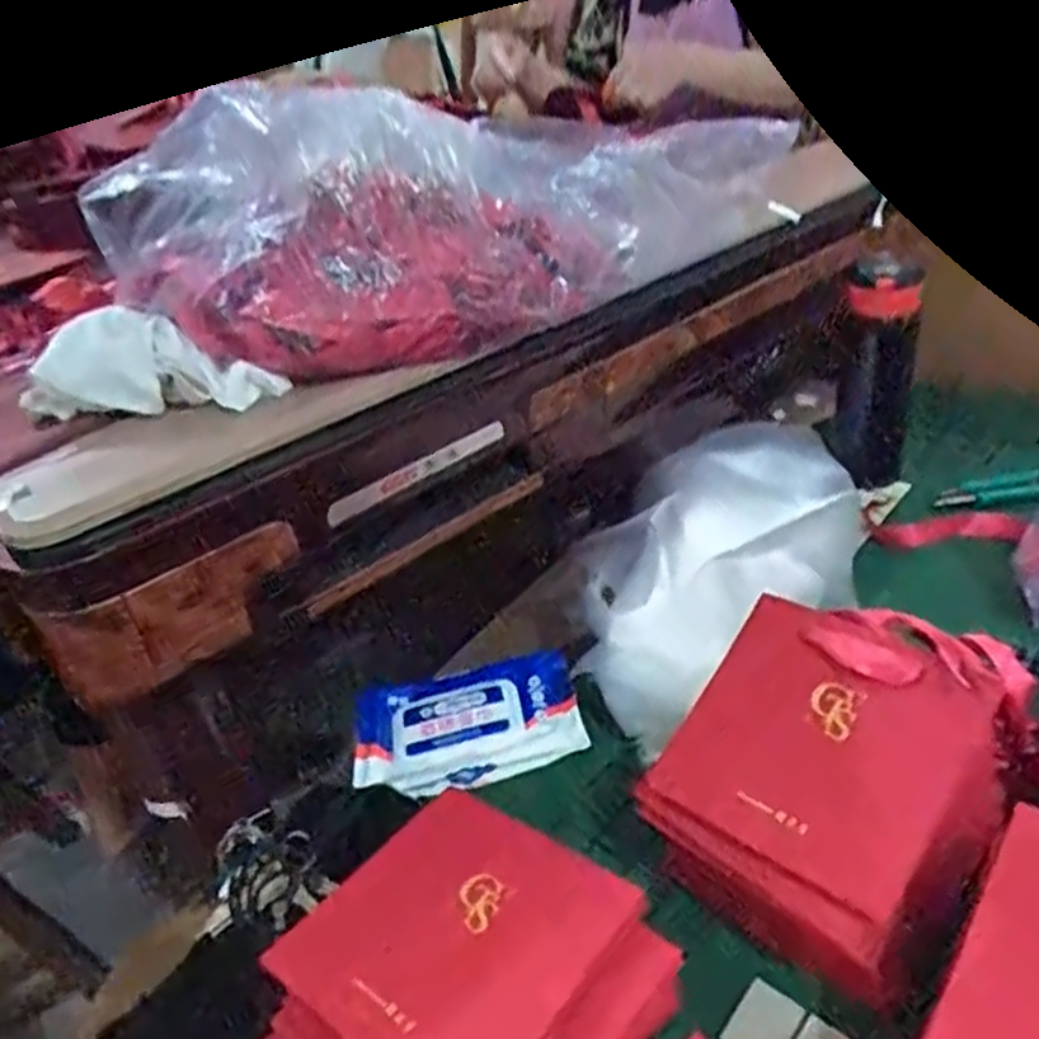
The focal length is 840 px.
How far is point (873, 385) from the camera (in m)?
0.751
